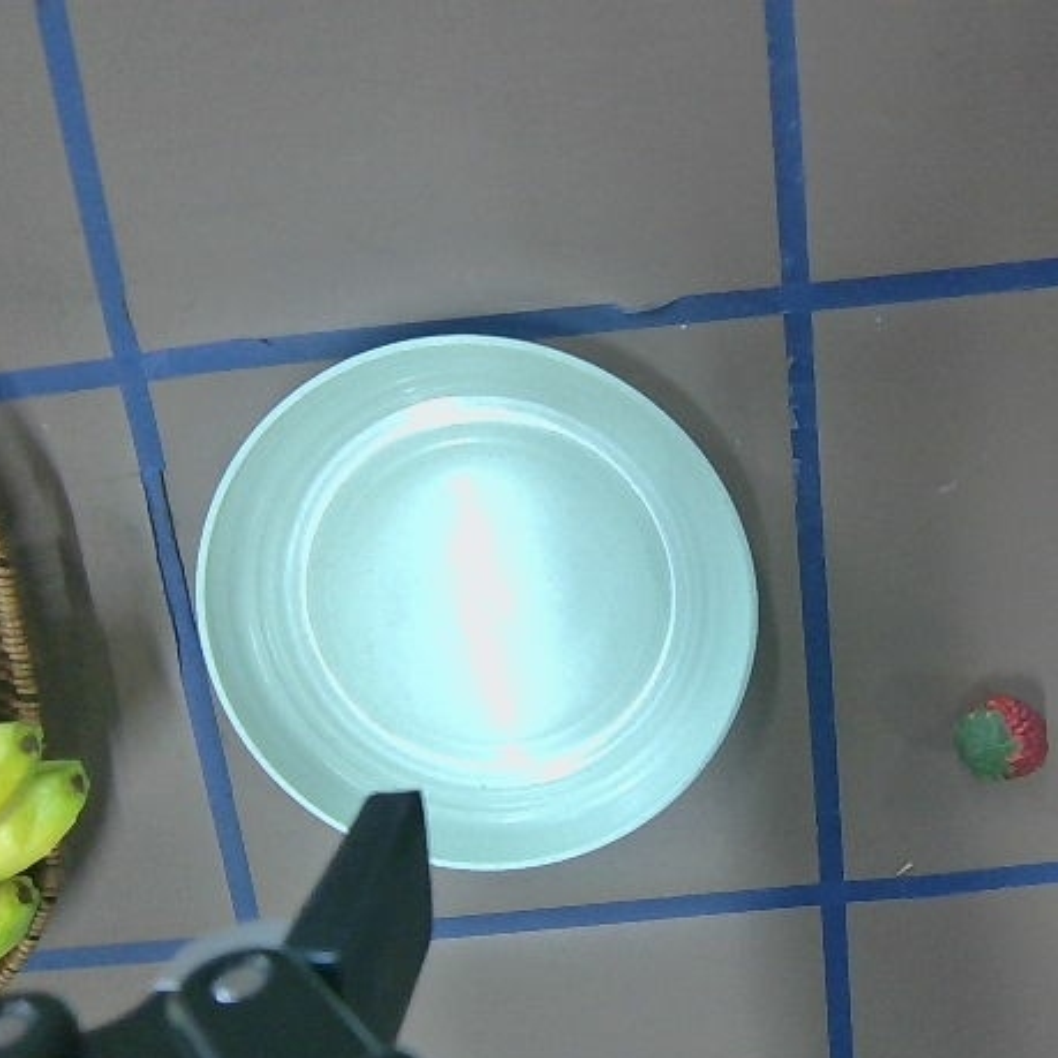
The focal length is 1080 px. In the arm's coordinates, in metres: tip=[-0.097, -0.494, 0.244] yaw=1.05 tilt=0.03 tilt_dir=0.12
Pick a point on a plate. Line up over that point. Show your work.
Plate: at (478, 586)
Spot straight below the gripper: (707, 510)
Offset right in the image ≈ -0.085 m
Offset up in the image ≈ -0.030 m
Image right, in the arm's axes = (cos(yaw), sin(yaw)) = (cos(1.05), sin(1.05)) = (0.498, 0.867)
Image up, in the arm's axes = (-sin(yaw), cos(yaw)) = (-0.867, 0.498)
Move = offset right × image right + offset up × image up = -0.085 × (0.498, 0.867) + (-0.030) × (-0.867, 0.498) = (-0.016, -0.089) m
New position = tip + move = (-0.097, -0.494) + (-0.016, -0.089) = (-0.113, -0.583) m
Length of the move = √((-0.016)² + (-0.089)²) = 0.090 m
Lined up already (within 0.02 m)? 0.090 ≥ 0.02, so no
